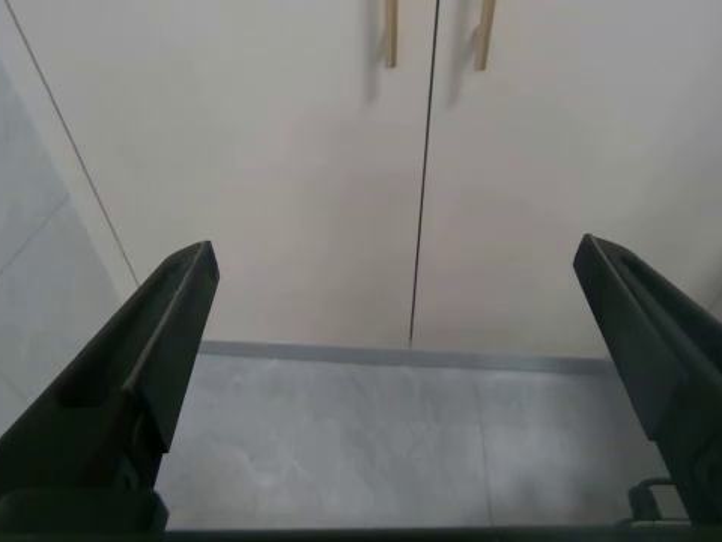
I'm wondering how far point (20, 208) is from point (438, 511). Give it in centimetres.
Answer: The distance is about 65.2 cm.
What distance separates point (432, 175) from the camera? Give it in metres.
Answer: Around 0.546 m.
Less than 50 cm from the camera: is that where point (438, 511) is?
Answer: No.
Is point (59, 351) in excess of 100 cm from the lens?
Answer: No.
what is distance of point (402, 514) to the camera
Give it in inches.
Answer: 27.2 in or so.
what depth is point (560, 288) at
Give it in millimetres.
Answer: Around 662 mm.
